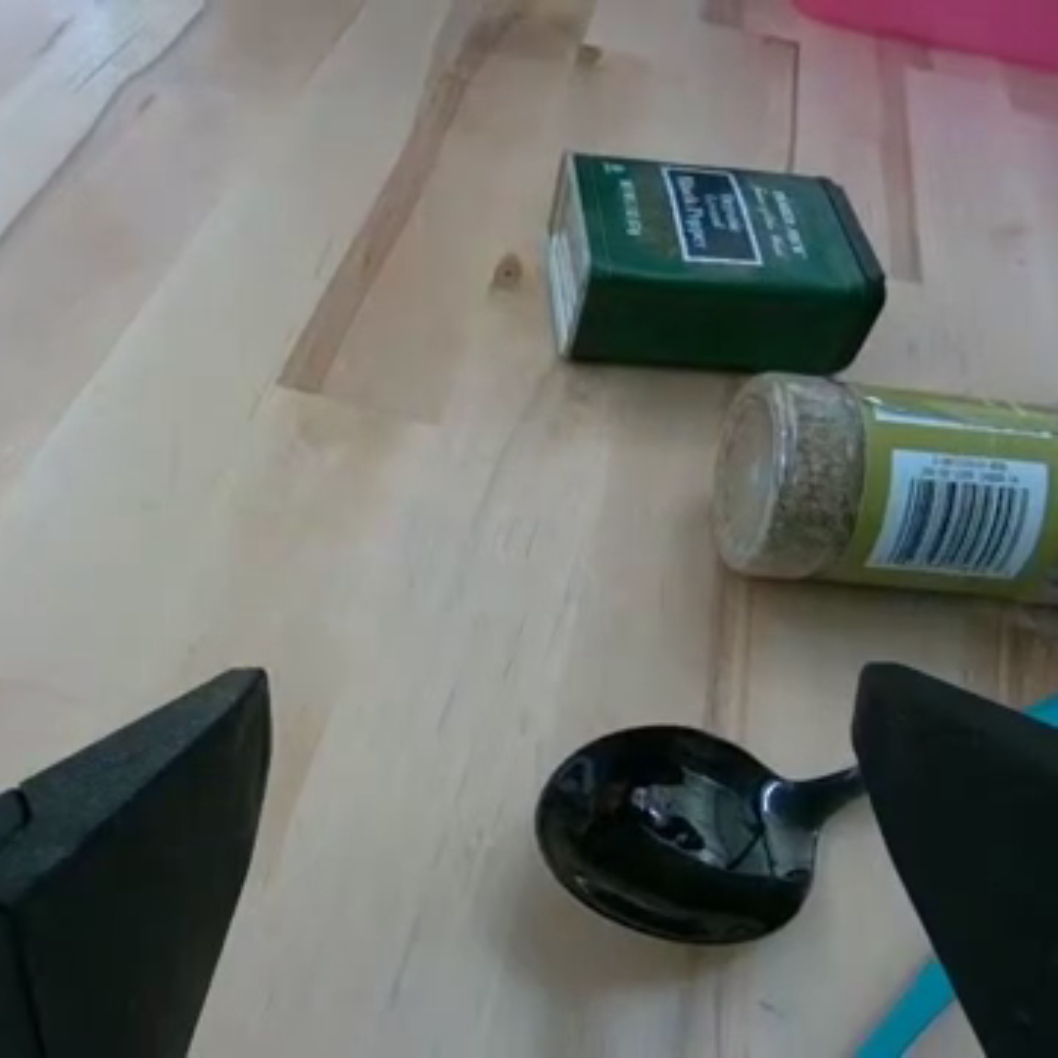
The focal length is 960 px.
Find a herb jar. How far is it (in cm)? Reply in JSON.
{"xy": [891, 486], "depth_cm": 19.2}
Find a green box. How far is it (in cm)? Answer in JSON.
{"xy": [715, 274], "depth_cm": 24.0}
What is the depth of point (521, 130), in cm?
33.1
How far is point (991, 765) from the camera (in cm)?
8.2
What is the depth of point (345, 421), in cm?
24.0
